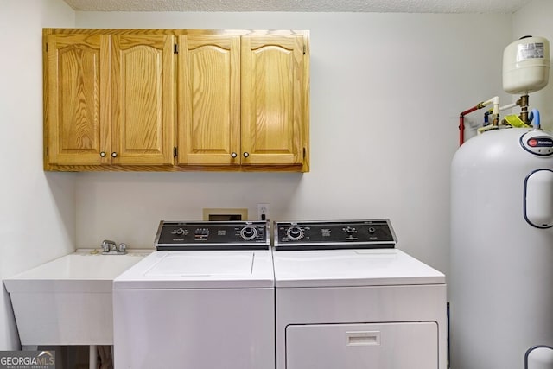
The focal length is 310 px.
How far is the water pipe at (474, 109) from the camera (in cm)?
193.7
